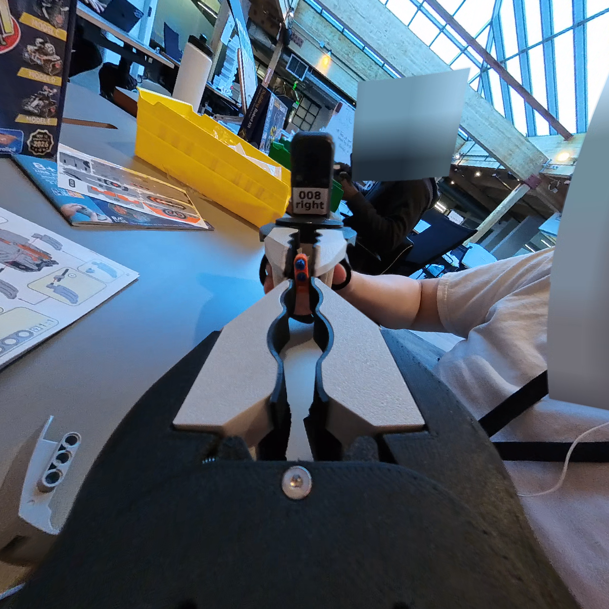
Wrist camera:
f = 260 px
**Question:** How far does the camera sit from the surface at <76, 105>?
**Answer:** ~491 mm.

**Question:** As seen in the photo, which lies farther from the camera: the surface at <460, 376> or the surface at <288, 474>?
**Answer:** The surface at <460, 376>.

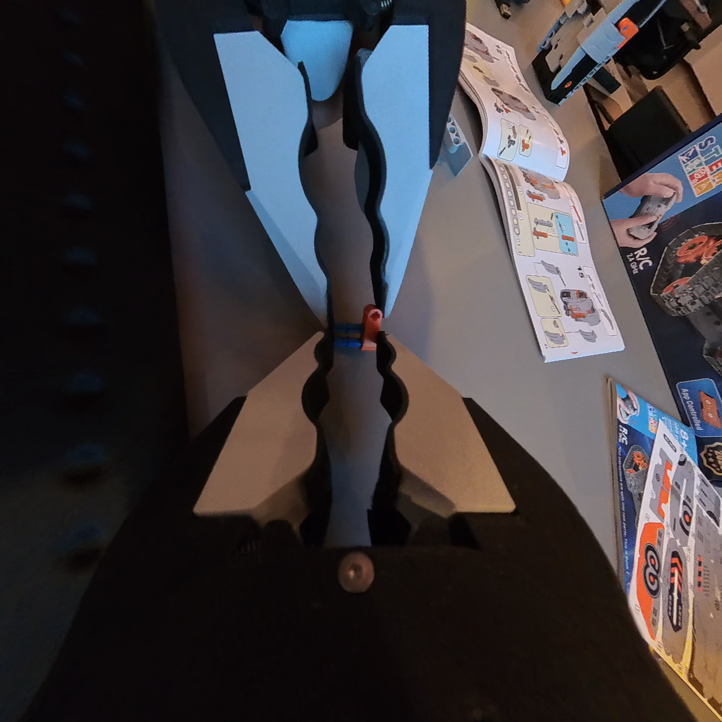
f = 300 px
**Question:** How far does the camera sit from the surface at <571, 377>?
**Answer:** ~240 mm.

